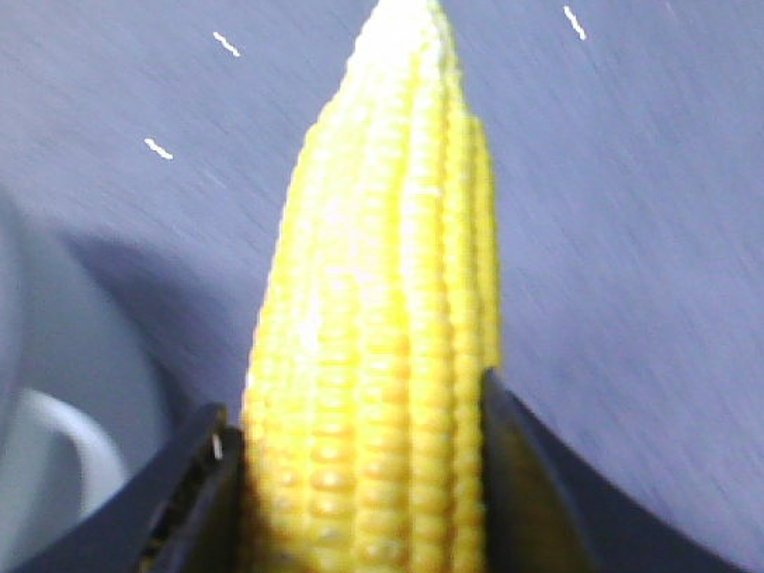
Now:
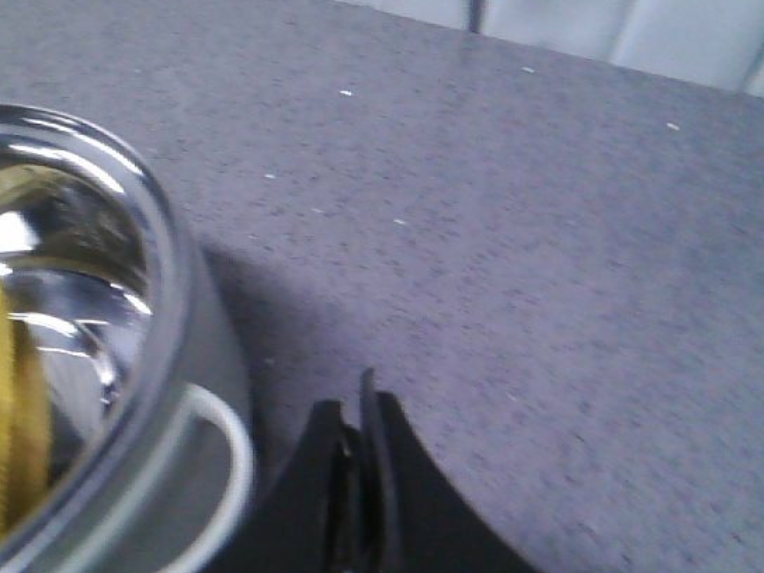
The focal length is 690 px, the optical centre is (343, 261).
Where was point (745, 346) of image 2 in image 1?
[697, 262]
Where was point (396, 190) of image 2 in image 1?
hidden
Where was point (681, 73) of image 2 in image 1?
out of view
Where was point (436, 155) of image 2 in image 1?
hidden
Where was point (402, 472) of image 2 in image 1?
on the gripper
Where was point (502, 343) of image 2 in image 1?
hidden
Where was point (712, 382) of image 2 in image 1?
[666, 306]
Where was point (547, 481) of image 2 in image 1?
hidden
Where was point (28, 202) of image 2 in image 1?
out of view
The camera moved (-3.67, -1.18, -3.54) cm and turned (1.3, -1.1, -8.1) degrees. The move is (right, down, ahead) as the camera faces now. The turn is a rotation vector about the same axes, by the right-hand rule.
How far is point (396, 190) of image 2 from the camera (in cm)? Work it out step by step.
In image 1: hidden, so can't triangulate
Depth ≈ 44.7 cm
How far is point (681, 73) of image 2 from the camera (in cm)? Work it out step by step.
In image 1: out of view, so can't triangulate
Depth ≈ 49.4 cm
